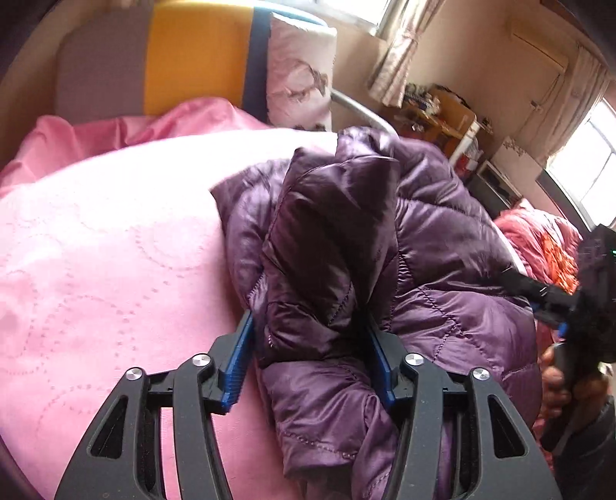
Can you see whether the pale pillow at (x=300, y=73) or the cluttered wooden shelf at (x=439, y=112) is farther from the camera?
The cluttered wooden shelf.
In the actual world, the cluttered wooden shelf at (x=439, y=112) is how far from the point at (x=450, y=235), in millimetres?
Approximately 2170 millimetres.
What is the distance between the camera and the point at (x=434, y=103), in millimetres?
Approximately 1481 millimetres.
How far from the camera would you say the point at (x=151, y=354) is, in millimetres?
Approximately 130 millimetres.
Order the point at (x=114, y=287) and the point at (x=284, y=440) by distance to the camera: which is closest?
The point at (x=284, y=440).
